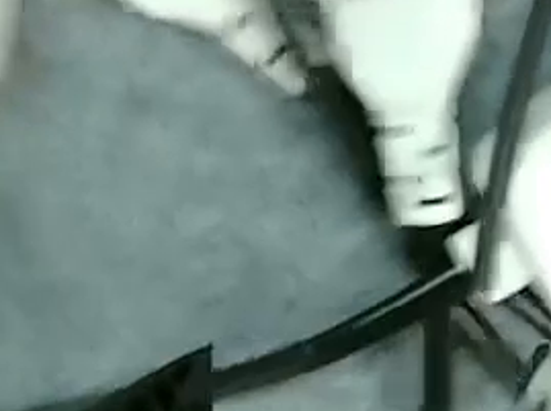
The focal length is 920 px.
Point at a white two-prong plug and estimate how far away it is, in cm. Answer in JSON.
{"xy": [402, 17], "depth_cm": 12.1}
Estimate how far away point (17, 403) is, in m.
0.162
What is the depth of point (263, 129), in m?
0.142
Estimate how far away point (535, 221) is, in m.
0.127
